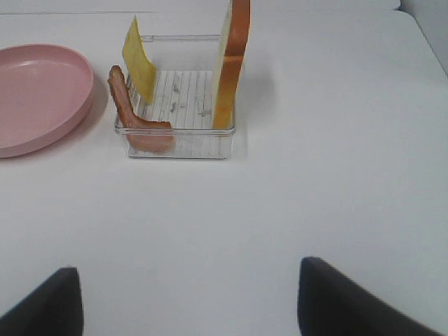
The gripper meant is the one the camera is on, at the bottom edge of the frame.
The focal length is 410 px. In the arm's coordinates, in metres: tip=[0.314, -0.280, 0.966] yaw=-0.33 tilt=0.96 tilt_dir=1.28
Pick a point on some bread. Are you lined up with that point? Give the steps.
Bread: pixel (235, 31)
Where the gripper would land if lowered straight down: below the picture
Gap right in the picture ≈ 0.044 m
Gap up in the picture ≈ 0.321 m
Picture right, in the arm's axes = (cos(yaw), sin(yaw)) = (cos(-0.33), sin(-0.33)) = (0.946, -0.324)
Picture up, in the arm's axes = (-sin(yaw), cos(yaw)) = (0.324, 0.946)
Move = gap right * picture right + gap up * picture up = 0.044 * (0.946, -0.324) + 0.321 * (0.324, 0.946) = (0.146, 0.289) m
New position = tip + move = (0.314, -0.280) + (0.146, 0.289) = (0.460, 0.009) m
Length of the move = sqrt(0.146^2 + 0.289^2) = 0.324 m
Lined up (within 0.02 m)? 0.324 >= 0.02, so no
